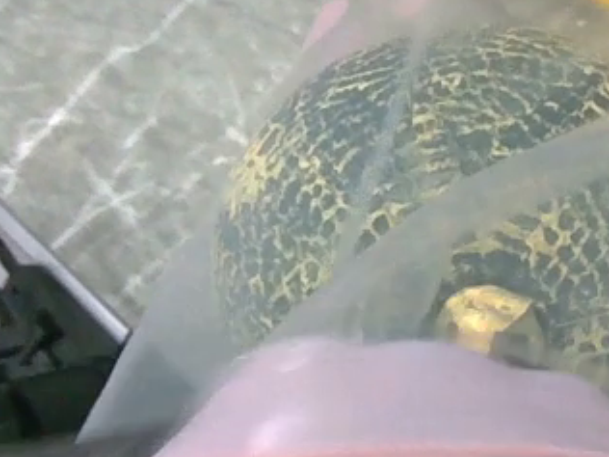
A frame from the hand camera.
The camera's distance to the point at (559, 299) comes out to 144 millimetres.
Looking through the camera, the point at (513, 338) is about 141 millimetres away.
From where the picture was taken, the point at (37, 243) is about 526 millimetres away.
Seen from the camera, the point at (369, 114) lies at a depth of 159 millimetres.
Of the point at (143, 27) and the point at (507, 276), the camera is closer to the point at (507, 276).
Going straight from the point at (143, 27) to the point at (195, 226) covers 110 millimetres.
